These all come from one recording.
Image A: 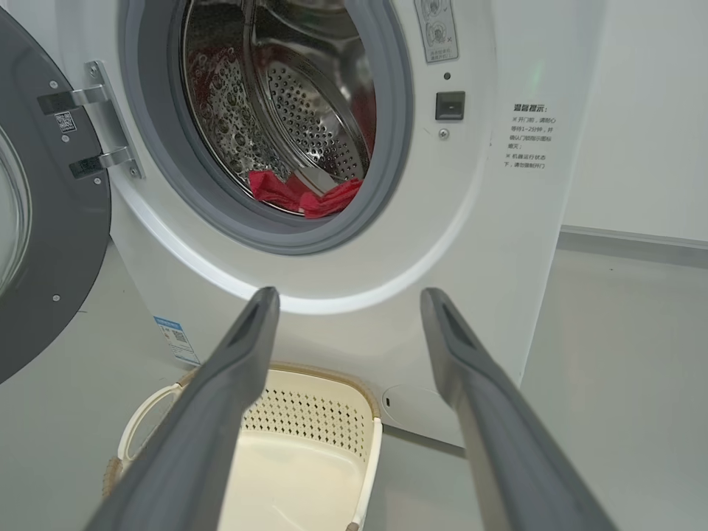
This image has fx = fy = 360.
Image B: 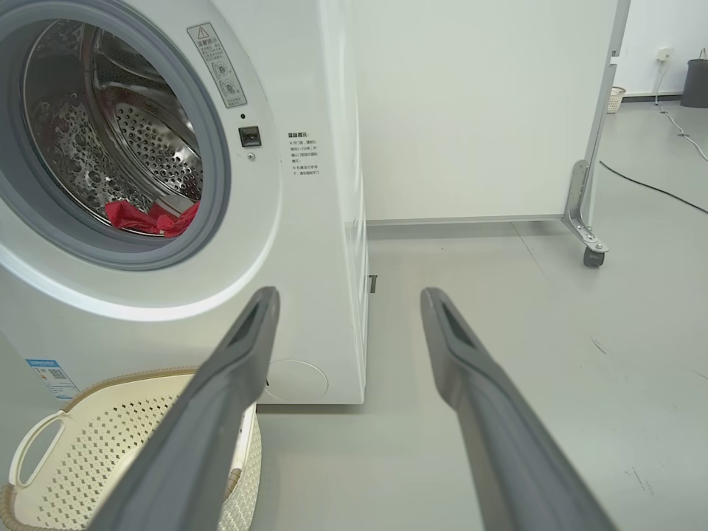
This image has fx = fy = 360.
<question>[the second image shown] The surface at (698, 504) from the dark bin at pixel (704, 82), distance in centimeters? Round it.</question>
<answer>About 275 centimetres apart.</answer>
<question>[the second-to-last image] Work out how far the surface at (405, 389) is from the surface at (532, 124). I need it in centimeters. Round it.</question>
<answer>I get 34 centimetres.</answer>
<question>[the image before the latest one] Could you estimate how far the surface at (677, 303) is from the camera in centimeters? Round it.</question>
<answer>About 74 centimetres from the camera.</answer>
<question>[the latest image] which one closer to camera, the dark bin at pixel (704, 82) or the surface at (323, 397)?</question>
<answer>Pretty sure it's the surface at (323, 397).</answer>
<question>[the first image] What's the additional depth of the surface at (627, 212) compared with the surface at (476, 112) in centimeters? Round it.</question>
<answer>The gap is 52 centimetres.</answer>
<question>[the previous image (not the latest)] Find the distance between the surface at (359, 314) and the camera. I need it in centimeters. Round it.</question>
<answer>42 centimetres from the camera.</answer>
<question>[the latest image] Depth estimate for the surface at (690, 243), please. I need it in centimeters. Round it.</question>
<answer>The surface at (690, 243) sits about 98 centimetres away.</answer>
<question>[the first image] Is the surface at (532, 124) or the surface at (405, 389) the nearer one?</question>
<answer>Closer: the surface at (532, 124)</answer>
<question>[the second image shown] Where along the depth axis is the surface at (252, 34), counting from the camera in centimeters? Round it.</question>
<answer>Somewhere near 34 centimetres.</answer>
